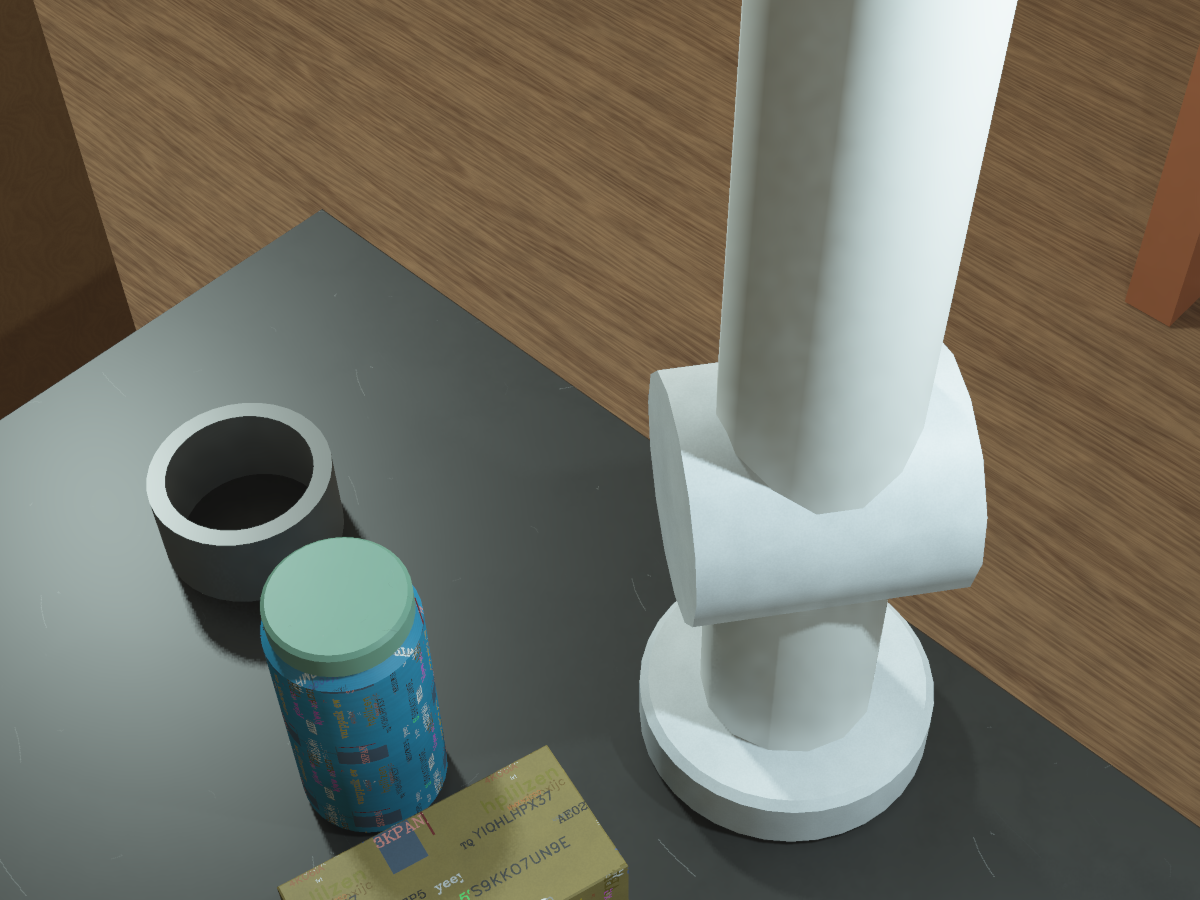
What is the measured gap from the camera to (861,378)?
24.37 inches

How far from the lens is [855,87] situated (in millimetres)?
515

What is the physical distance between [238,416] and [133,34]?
2.010 meters

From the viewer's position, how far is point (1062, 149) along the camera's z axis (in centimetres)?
256.2

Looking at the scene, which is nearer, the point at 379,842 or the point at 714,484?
the point at 714,484

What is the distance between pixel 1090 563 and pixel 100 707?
145.9cm

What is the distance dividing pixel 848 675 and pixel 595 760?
14.4 cm

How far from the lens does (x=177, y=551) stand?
0.909m

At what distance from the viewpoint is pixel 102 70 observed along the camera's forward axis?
2.719 metres

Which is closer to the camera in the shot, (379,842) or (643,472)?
(379,842)

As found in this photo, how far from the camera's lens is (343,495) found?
0.967 meters

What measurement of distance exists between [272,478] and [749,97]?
49.7 centimetres

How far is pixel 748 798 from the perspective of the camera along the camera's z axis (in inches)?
31.78

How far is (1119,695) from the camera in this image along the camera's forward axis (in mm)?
1975

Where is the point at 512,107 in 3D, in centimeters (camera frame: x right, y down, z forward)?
(-12.9, -50.6, 264.5)

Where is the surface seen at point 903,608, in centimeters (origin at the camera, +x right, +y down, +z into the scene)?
(34.8, 18.2, 205.5)

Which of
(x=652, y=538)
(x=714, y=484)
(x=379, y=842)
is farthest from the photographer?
(x=652, y=538)

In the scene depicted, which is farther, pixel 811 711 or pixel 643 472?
pixel 643 472

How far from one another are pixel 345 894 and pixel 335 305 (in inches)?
16.62

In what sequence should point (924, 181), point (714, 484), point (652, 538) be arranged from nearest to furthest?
1. point (924, 181)
2. point (714, 484)
3. point (652, 538)

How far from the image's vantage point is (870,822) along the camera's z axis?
2.741 ft

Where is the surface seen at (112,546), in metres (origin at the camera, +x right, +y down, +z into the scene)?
(-0.258, 0.051, 0.948)

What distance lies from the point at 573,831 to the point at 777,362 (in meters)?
0.245
